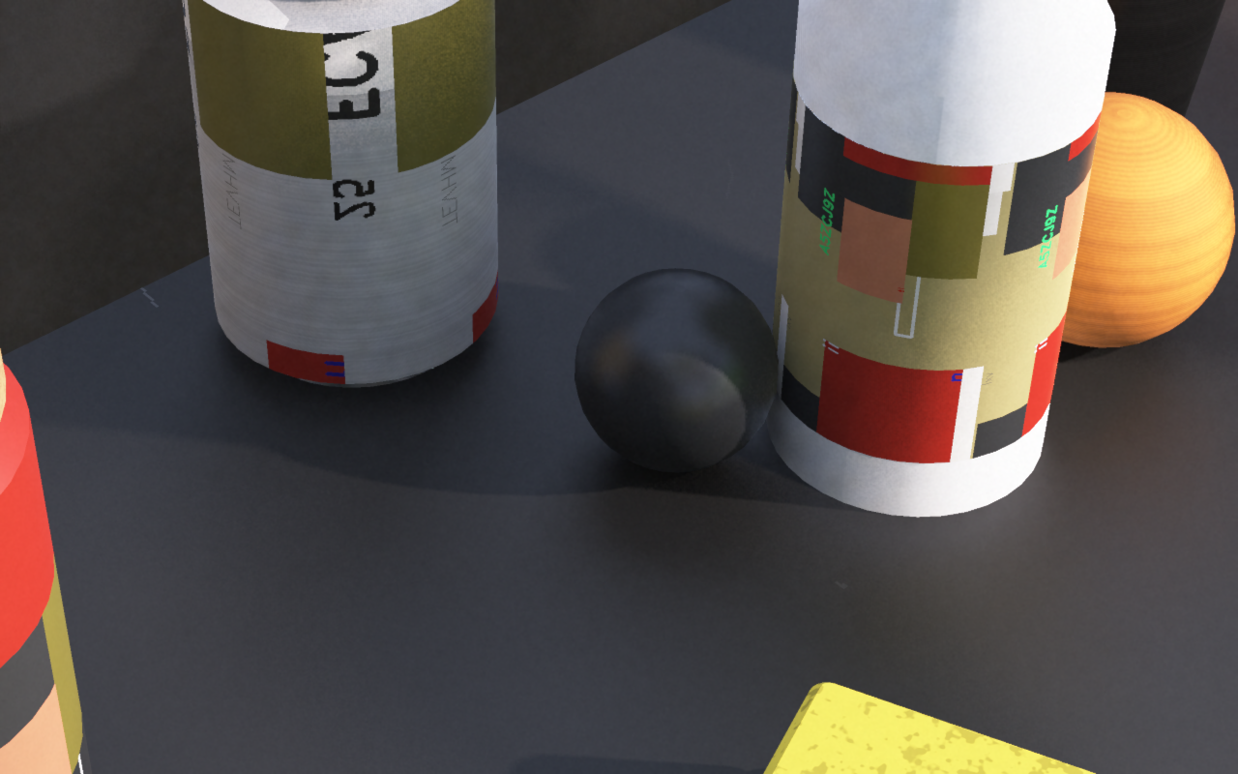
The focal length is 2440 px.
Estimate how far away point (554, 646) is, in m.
0.479
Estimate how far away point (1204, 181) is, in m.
0.524
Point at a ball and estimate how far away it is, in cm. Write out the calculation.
Location: (676, 370)
Edges: (574, 370), (778, 370)
Span in pixels = 778 − 574 = 204 px
True span ≈ 4.2 cm
Depth = focal length × true span ÷ span in pixels = 2440 × 4.2 ÷ 204 = 50.2 cm
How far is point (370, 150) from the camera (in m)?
0.493
